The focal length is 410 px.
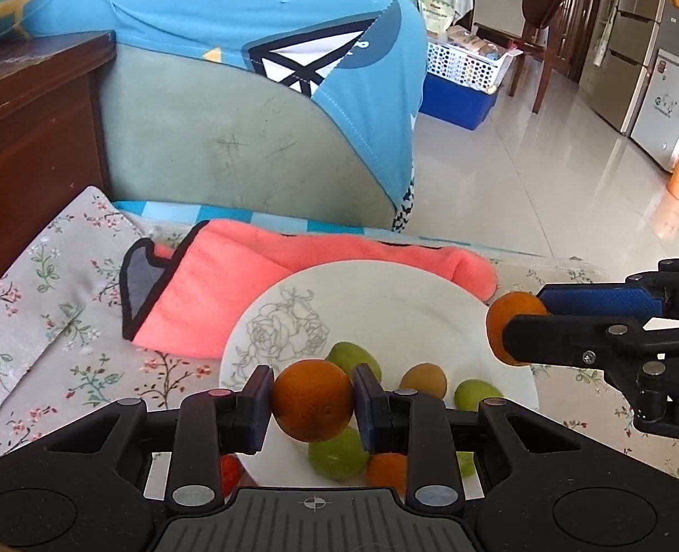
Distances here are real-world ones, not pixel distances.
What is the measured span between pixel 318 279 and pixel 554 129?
7.337 ft

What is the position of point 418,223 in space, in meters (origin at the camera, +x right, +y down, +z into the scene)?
(0.204, -0.135, 1.058)

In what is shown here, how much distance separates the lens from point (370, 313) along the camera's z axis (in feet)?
0.967

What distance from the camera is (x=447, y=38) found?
4.768 ft

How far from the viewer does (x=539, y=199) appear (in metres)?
1.280

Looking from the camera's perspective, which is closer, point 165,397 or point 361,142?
point 165,397

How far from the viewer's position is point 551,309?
0.167 metres

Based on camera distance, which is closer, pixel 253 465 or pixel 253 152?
pixel 253 465

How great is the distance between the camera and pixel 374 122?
34.5 cm

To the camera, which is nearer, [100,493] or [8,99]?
[100,493]

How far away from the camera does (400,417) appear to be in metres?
0.106

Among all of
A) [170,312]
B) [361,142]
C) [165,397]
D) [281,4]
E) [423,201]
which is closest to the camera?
[165,397]

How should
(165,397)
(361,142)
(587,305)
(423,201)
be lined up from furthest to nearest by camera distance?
(423,201)
(361,142)
(165,397)
(587,305)

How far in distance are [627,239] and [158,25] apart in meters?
1.516

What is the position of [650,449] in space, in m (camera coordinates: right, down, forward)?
(0.251, 0.137, 0.240)

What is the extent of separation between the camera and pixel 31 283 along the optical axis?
249mm

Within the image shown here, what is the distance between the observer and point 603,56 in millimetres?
2569

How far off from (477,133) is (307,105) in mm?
1526

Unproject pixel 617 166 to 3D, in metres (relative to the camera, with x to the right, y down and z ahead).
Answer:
(1.511, -0.584, 1.821)

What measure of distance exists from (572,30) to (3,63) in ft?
17.266

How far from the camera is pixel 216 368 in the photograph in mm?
260

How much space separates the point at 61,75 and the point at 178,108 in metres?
0.124

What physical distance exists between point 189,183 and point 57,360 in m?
0.231
